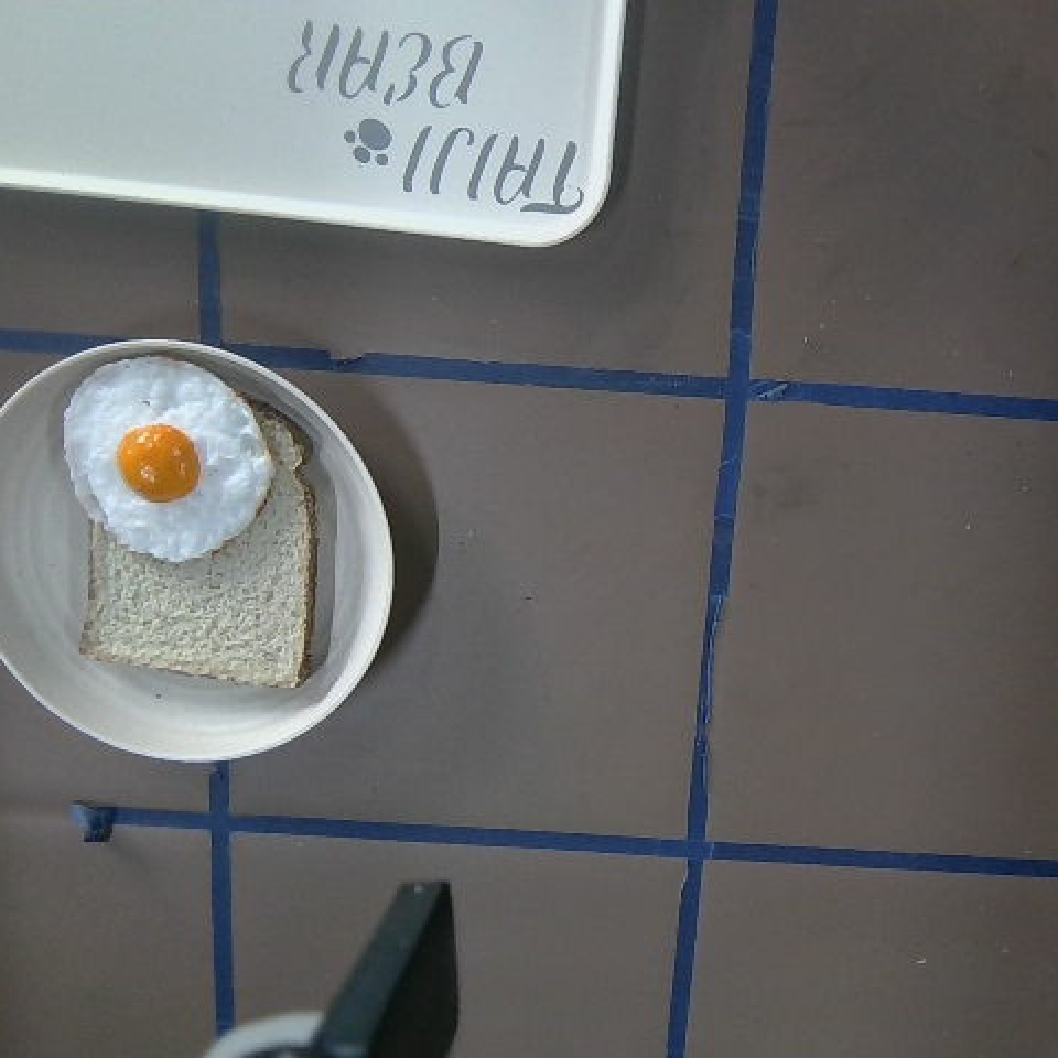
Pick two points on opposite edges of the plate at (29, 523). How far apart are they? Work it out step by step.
Real size: about 20.0 cm
Edge pixels: (182, 342), (182, 759)
Size in pixels = 759 - 342 = 417 px
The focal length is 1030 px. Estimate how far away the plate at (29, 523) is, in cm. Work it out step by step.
Depth = focal length * real size / size in pixels = 1030 * 20.0 / 417 = 49.4 cm
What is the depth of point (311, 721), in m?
0.488
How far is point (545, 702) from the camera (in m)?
0.516
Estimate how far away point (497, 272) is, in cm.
47.0
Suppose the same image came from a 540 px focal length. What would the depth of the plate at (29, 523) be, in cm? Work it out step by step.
Depth = focal length * real size / size in pixels = 540 * 20.0 / 417 = 25.9 cm
